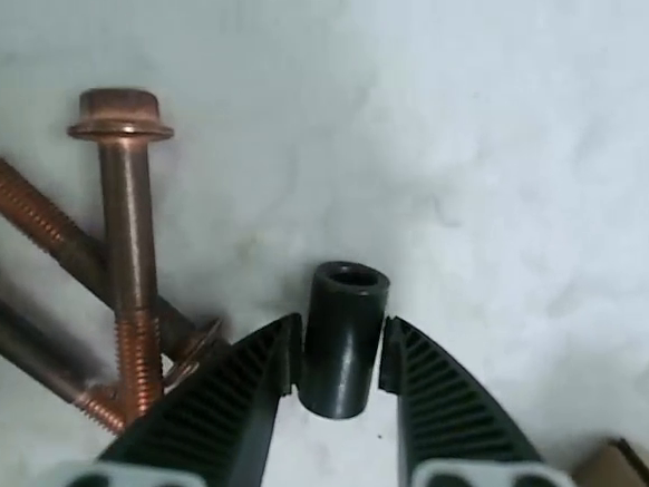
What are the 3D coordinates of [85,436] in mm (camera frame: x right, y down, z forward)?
(-70, 56, 148)

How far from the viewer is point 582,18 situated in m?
0.110

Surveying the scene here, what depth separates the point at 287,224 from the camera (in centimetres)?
12.5

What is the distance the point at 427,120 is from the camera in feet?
0.382

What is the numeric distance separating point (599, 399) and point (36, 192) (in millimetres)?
159

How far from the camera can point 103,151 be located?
4.38 inches

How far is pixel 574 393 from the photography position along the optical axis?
5.60 inches

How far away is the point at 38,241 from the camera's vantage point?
0.390 ft

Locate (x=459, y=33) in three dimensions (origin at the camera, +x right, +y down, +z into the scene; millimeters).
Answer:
(30, -46, 110)

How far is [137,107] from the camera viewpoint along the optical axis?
0.358 feet

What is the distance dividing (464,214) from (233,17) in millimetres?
70

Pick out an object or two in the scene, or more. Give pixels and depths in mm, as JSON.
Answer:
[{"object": "black sleeve", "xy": [345, 315], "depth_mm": 119}]

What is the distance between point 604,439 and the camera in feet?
0.491

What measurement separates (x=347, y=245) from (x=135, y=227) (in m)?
0.050

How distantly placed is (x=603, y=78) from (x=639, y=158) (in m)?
0.022
